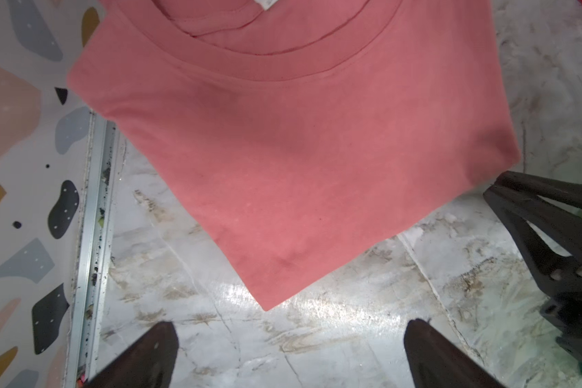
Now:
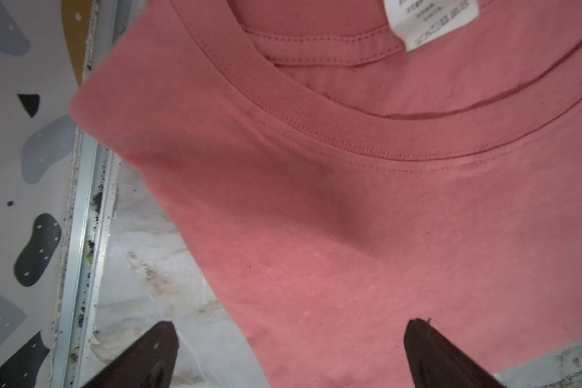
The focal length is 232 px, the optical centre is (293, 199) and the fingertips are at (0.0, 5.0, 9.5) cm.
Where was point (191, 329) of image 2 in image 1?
[184, 249]
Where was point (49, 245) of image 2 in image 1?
[71, 207]
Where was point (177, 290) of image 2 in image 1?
[172, 217]
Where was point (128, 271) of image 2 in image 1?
[135, 205]
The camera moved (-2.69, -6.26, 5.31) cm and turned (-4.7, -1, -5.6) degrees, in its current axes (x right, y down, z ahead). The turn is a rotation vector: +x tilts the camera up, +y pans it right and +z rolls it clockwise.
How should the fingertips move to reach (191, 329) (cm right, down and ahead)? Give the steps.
In image 1: (184, 249)
Lens distortion: small
With the camera's turn undone = (184, 249) rotated by (4.7, 1, 5.6) degrees = (187, 219)
Disparity in y = 219 − 329 = -110 px
Pixels from centre = 219 − 199 = 20 px
Depth = (focal length × move down − pixels from centre × move ahead) ÷ disparity = (232 × (-6.26) − 20 × 5.31) ÷ (-110) = (-1452.32 − 106.2) ÷ (-110) = -1558.52 ÷ (-110) = 14.2 cm
Right of the camera ≈ -6.3 cm
Down from the camera ≈ 7.5 cm
Offset = (right, down, depth) − fingertips = (-6.3, 7.5, 14.2) − (0.0, 5.0, 9.5) = (-6.3, 2.5, 4.7) cm
Would closing now pinch that exact spot? no
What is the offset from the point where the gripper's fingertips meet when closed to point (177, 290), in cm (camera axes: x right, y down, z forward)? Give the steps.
In image 1: (172, 217)
Lens distortion: small
With the camera's turn undone = (172, 217) rotated by (4.7, 1, 5.6) degrees = (177, 186)
Disparity in y = 186 − 290 = -104 px
Pixels from centre = 186 − 199 = -13 px
Depth = (focal length × move down − pixels from centre × move ahead) ÷ disparity = (232 × (-6.26) − (-13) × 5.31) ÷ (-104) = (-1452.32 − (-69.03)) ÷ (-104) = -1383.29 ÷ (-104) = 13.3 cm
Right of the camera ≈ -6.6 cm
Down from the camera ≈ 4.9 cm
Offset = (right, down, depth) − fingertips = (-6.6, 4.9, 13.3) − (0.0, 5.0, 9.5) = (-6.6, -0.1, 3.8) cm
Would closing now pinch that exact spot? no
